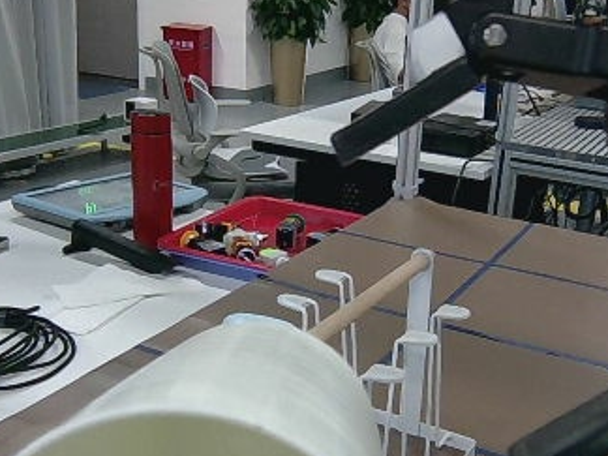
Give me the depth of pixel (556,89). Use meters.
0.200 m.
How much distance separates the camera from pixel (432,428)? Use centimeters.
76.6 cm.
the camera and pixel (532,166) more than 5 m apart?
No.
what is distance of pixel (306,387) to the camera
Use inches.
7.0 in.
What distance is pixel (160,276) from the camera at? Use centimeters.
131.3 cm.
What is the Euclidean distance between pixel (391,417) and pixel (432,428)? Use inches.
1.5 in.
